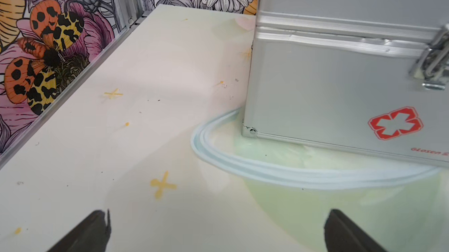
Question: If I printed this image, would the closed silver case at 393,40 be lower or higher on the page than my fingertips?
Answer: higher

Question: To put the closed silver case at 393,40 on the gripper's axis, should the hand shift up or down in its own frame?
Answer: up

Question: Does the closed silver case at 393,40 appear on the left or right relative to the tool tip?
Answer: right

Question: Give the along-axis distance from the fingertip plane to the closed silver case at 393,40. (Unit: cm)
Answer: 8.3

